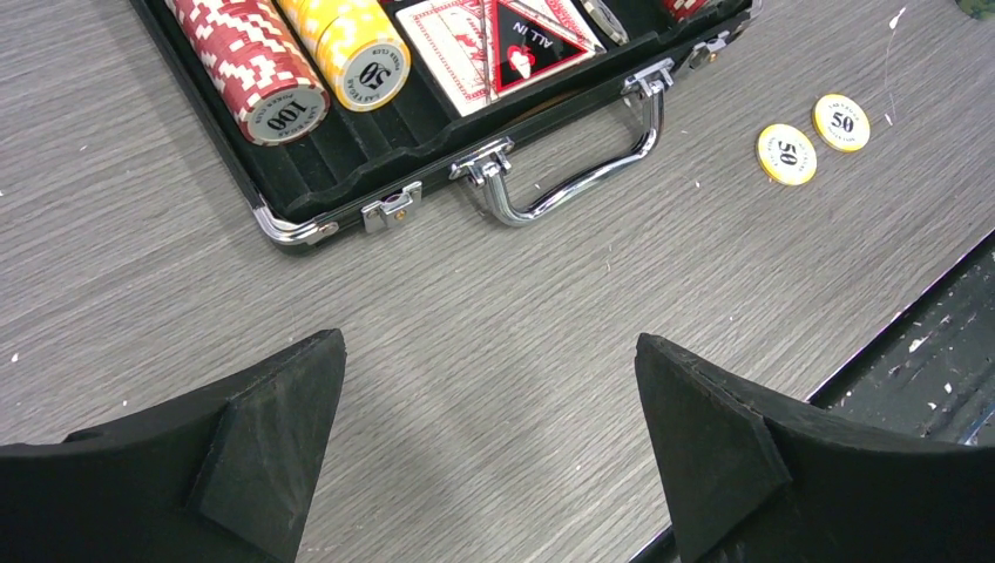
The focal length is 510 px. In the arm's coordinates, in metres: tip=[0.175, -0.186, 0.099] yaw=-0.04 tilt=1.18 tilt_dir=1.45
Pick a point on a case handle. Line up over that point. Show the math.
Case handle: pixel (485, 167)
Spot straight below the gripper: (452, 379)
Gap right in the picture ≈ 0.008 m
Gap up in the picture ≈ 0.089 m
Picture right, in the arm's axes = (cos(yaw), sin(yaw)) = (cos(-0.04), sin(-0.04)) = (0.999, -0.040)
Picture up, in the arm's axes = (-sin(yaw), cos(yaw)) = (0.040, 0.999)
Move = gap right × picture right + gap up × picture up = 0.008 × (0.999, -0.040) + 0.089 × (0.040, 0.999) = (0.012, 0.089) m
New position = tip + move = (0.175, -0.186) + (0.012, 0.089) = (0.187, -0.097) m
Length of the move = √(0.012² + 0.089²) = 0.090 m
Lined up to begin with (within 0.02 m)? 0.090 ≥ 0.02, so no
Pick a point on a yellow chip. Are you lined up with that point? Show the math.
Yellow chip: pixel (785, 151)
Spot straight below the gripper: (452, 379)
Gap right in the picture ≈ 0.197 m
Gap up in the picture ≈ 0.137 m
Picture right, in the arm's axes = (cos(yaw), sin(yaw)) = (cos(-0.04), sin(-0.04)) = (0.999, -0.040)
Picture up, in the arm's axes = (-sin(yaw), cos(yaw)) = (0.040, 0.999)
Move = gap right × picture right + gap up × picture up = 0.197 × (0.999, -0.040) + 0.137 × (0.040, 0.999) = (0.202, 0.129) m
New position = tip + move = (0.175, -0.186) + (0.202, 0.129) = (0.377, -0.057) m
Length of the move = √(0.202² + 0.129²) = 0.240 m
Lined up (within 0.02 m)? 0.240 ≥ 0.02, so no
